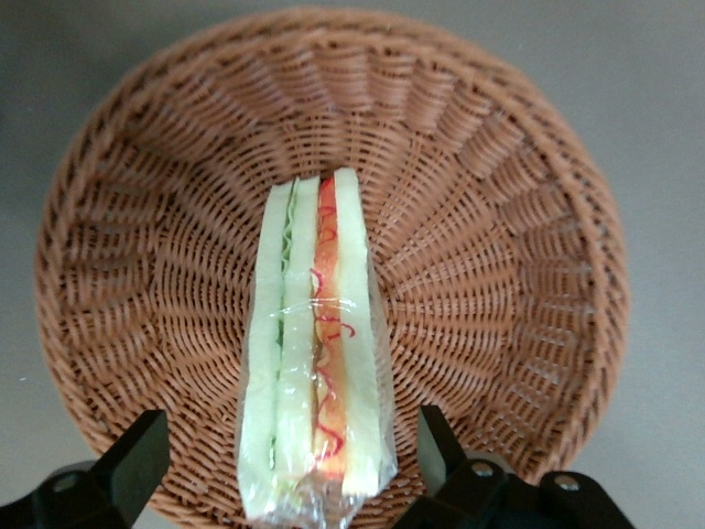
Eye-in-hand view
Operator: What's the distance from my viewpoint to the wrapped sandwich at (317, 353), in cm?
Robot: The wrapped sandwich at (317, 353) has a depth from the camera of 16.7 cm.
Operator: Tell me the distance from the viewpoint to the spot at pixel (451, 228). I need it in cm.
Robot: The z-distance from the camera to the spot at pixel (451, 228) is 23.5 cm.
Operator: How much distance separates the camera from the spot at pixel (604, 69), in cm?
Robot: The distance between the camera and the spot at pixel (604, 69) comes out to 23.1 cm.
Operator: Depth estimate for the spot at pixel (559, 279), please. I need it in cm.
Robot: The spot at pixel (559, 279) sits 21.8 cm from the camera.
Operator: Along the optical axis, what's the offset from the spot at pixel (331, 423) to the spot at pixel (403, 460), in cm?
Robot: Along the optical axis, the spot at pixel (403, 460) is offset behind the spot at pixel (331, 423) by 11.7 cm.
